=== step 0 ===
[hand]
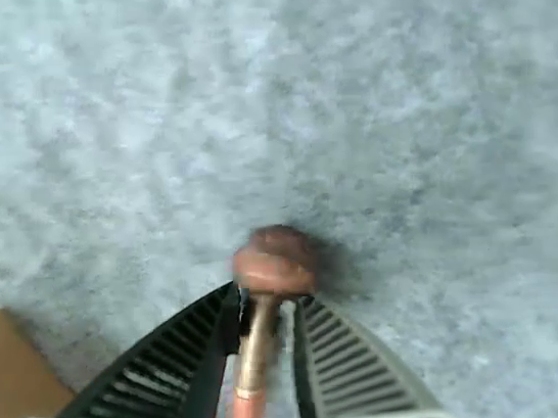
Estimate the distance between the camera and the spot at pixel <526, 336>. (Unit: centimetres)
14 cm
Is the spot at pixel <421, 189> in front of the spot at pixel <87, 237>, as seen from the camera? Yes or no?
yes
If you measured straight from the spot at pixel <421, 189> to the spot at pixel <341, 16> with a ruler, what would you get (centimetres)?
5 cm
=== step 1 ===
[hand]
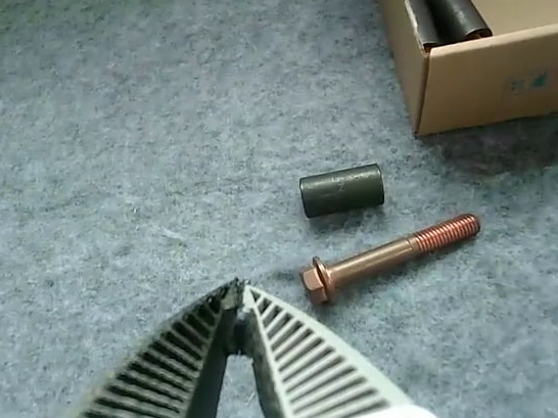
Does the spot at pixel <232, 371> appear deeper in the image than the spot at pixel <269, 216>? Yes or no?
no
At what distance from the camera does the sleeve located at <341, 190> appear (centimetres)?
19 cm
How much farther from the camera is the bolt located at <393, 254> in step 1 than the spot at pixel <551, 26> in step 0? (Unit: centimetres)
7 cm
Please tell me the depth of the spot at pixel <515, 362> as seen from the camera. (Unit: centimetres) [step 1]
17 cm
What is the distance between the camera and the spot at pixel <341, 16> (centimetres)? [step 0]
12 cm
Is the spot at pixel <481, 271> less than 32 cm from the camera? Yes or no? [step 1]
yes
